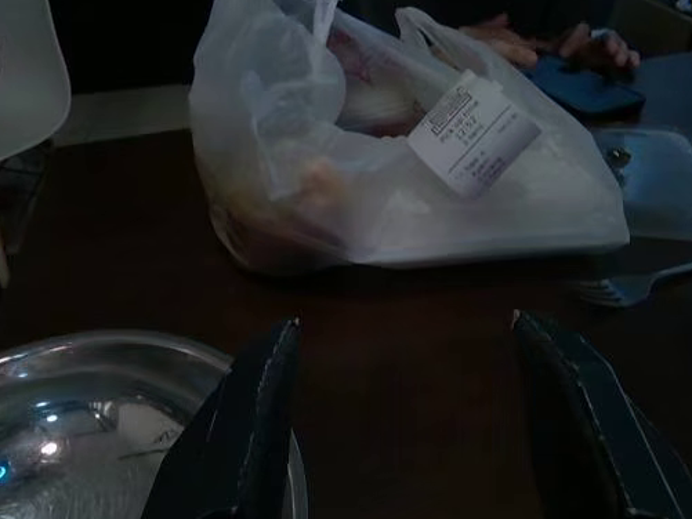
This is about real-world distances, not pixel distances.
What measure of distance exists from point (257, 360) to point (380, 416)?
0.656ft

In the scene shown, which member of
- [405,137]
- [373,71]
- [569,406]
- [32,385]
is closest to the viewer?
[569,406]

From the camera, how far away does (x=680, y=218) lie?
0.389 meters

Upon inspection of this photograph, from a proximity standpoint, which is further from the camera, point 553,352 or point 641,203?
point 641,203

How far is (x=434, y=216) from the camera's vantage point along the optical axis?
0.324 meters

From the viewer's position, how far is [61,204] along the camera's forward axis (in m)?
0.456

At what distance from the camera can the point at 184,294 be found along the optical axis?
360 millimetres

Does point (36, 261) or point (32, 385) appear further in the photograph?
point (36, 261)

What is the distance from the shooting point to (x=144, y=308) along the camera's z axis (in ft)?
1.154

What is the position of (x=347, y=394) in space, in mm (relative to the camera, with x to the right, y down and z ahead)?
(1, 69, 290)

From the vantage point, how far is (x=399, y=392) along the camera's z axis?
0.288m

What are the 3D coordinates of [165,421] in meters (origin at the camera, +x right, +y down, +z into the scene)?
(-0.069, 0.062, 0.217)

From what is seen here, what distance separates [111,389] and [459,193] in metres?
0.197

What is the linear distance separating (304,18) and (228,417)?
345mm

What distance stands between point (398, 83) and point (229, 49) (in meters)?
0.119

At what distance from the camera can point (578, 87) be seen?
1.798 ft

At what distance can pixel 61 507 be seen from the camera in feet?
0.675
